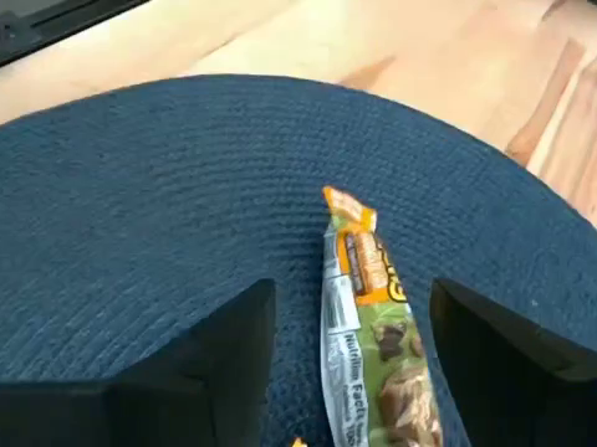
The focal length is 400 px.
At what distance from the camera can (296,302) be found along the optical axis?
0.523 ft

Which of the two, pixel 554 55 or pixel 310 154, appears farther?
pixel 554 55

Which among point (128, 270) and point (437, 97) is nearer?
point (128, 270)

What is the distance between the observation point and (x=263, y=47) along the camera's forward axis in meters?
0.228

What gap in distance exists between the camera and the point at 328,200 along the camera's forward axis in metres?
0.152

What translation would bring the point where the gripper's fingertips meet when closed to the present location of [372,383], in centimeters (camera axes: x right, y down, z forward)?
(1.0, 3.3, 2.1)

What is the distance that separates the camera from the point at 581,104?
0.274m

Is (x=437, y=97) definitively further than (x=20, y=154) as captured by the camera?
Yes

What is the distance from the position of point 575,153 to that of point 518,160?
0.160 ft

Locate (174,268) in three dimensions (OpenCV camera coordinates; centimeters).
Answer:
(-4.7, 1.7, 15.6)

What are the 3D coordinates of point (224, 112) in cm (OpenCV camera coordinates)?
(-3.6, -5.4, 19.8)

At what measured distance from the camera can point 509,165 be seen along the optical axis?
22.2cm

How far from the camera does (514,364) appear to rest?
2.58 inches

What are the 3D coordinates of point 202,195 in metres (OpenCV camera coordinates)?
(-0.041, -0.012, 0.174)

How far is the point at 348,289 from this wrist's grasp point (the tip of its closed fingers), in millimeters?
35

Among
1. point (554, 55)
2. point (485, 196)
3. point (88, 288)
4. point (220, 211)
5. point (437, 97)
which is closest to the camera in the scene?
point (88, 288)

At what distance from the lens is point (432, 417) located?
125 mm

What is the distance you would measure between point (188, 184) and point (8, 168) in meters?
0.069

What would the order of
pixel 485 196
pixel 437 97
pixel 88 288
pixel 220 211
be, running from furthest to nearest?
pixel 437 97, pixel 485 196, pixel 220 211, pixel 88 288

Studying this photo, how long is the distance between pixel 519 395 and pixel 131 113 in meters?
0.184

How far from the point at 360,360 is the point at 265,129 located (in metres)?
0.118

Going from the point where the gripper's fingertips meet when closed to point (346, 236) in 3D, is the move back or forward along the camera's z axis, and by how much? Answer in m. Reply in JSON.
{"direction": "forward", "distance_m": 0.039}

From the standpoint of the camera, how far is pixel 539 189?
219mm

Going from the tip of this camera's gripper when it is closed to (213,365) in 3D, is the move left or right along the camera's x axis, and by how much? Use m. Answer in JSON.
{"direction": "left", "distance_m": 0.027}

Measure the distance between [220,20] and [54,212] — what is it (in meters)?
0.144

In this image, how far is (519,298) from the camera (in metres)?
0.182

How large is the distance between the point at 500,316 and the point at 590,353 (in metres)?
0.017
